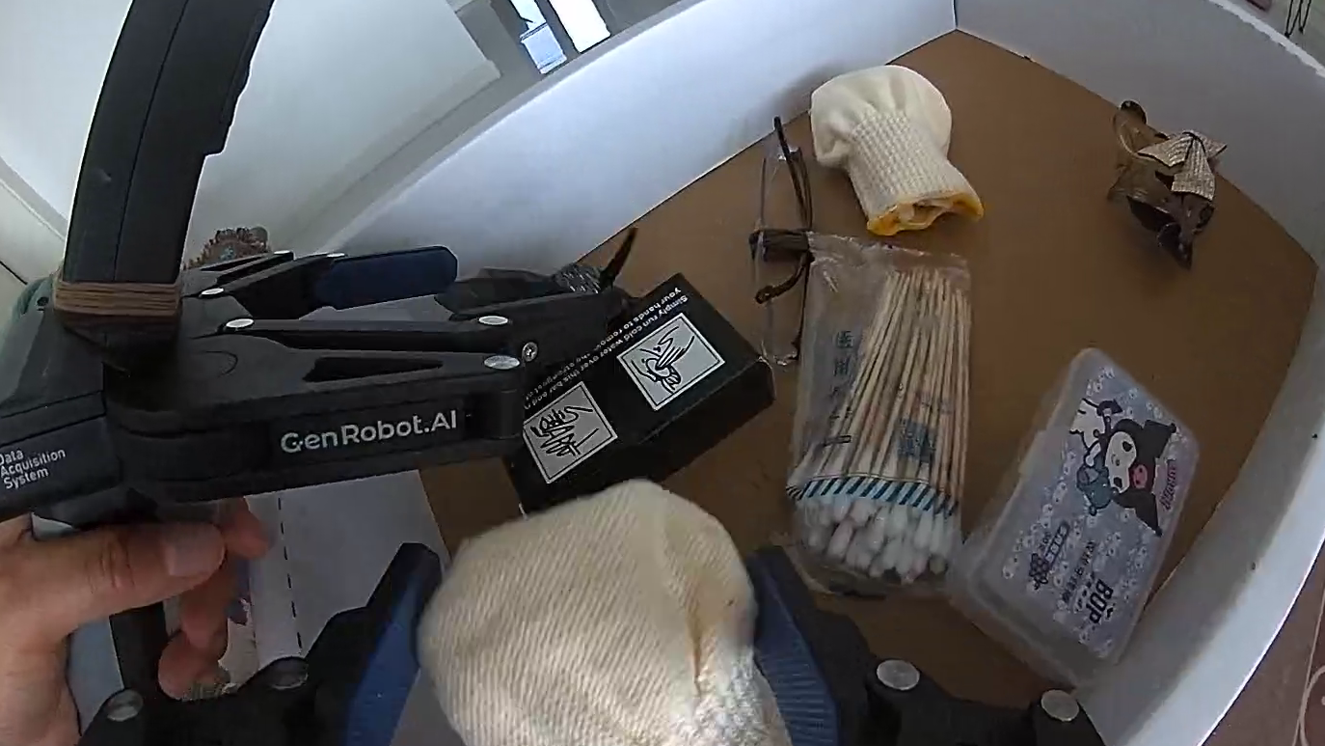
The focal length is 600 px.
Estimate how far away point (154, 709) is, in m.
0.061
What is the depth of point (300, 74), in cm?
143.6
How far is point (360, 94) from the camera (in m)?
1.571
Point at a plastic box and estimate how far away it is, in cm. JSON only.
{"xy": [1088, 471], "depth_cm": 11.8}
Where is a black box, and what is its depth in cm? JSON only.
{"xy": [675, 379], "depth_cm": 20.1}
